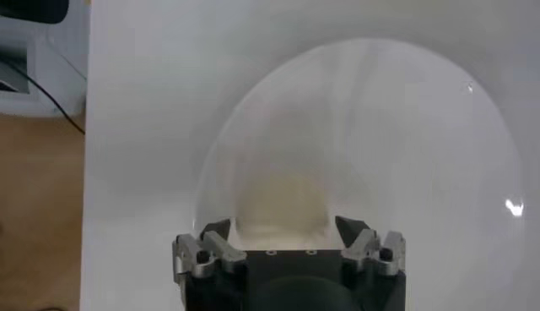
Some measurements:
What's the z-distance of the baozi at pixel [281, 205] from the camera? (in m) Somewhere near 0.246 metres.
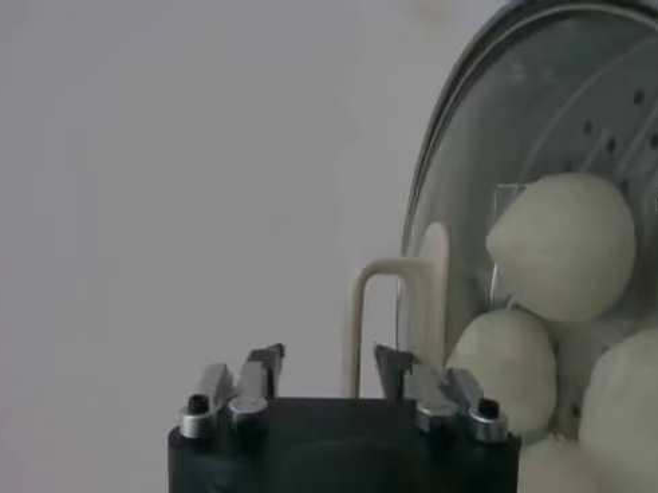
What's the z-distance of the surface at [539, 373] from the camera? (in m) Somewhere near 0.266 metres.
